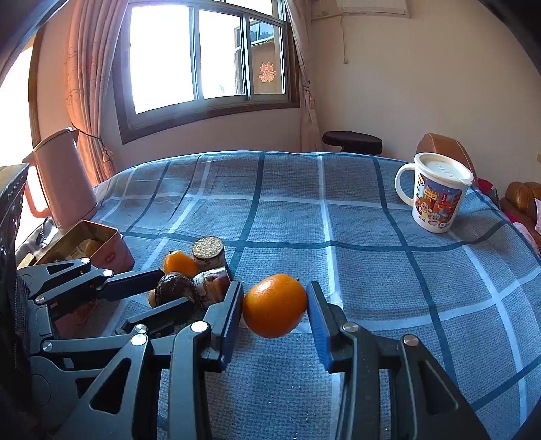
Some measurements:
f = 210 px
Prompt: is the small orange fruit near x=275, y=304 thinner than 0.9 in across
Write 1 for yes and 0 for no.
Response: 0

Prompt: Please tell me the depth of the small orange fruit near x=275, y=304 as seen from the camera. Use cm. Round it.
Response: ~10 cm.

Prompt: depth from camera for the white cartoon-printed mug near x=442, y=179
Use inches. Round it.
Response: ~7 in.

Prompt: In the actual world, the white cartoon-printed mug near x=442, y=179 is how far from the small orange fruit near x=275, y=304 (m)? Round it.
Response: ~0.25 m.

